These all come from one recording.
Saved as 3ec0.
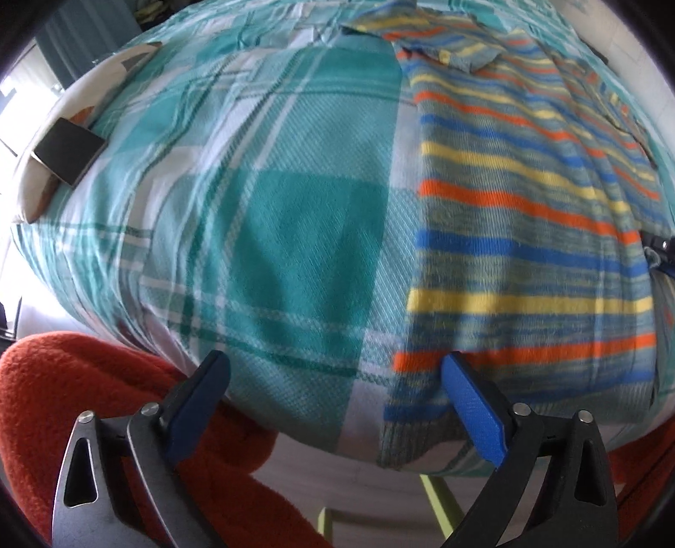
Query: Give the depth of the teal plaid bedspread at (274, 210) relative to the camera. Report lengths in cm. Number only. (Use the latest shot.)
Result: 12.4
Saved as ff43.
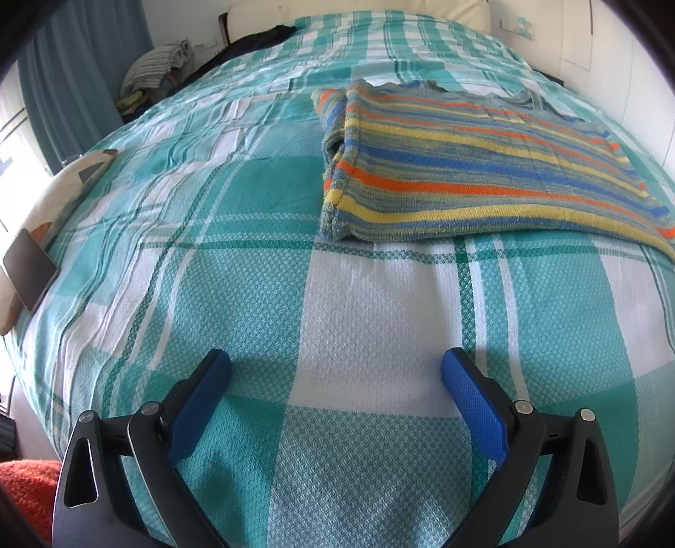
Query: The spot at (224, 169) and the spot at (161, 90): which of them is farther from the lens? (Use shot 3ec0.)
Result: spot at (161, 90)
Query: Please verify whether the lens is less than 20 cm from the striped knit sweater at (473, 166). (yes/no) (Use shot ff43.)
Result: yes
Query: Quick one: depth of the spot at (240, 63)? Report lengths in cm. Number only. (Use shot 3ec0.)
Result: 17.8
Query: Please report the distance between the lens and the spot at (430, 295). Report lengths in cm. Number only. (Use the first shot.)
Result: 10.7
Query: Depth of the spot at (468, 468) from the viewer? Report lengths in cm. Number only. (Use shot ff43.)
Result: 6.1
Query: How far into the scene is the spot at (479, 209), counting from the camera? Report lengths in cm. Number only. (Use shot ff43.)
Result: 12.5
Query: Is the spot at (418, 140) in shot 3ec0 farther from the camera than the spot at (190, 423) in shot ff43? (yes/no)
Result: yes
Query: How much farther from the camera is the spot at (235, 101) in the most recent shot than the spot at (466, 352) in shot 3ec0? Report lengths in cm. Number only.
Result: 19.7
